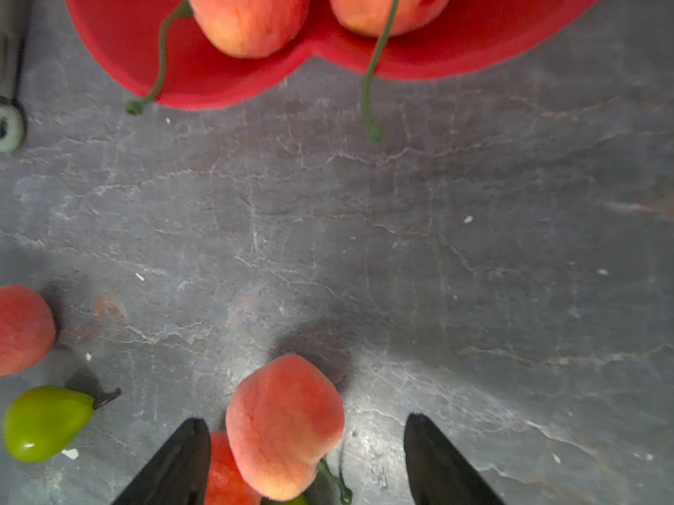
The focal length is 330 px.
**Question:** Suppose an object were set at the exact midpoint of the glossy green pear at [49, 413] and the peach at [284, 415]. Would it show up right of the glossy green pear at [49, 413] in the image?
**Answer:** yes

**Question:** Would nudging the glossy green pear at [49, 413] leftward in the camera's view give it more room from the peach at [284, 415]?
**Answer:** yes

